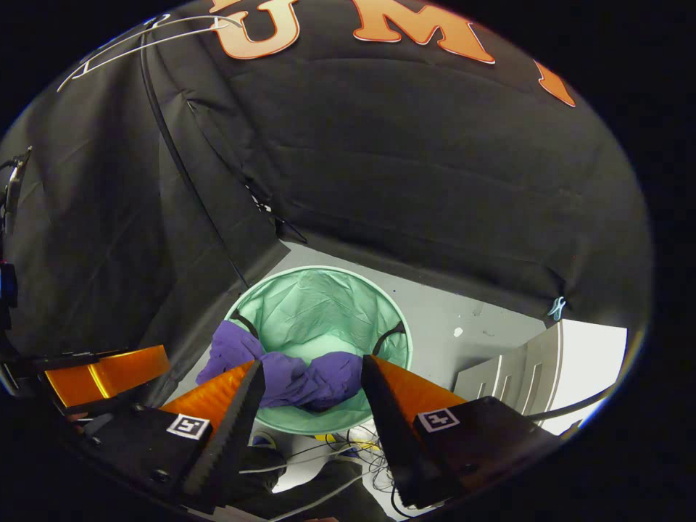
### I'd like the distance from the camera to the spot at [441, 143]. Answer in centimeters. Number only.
50.7

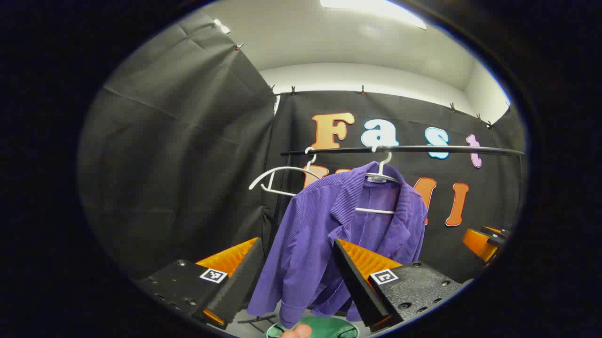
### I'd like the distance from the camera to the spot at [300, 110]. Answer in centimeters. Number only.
105.5

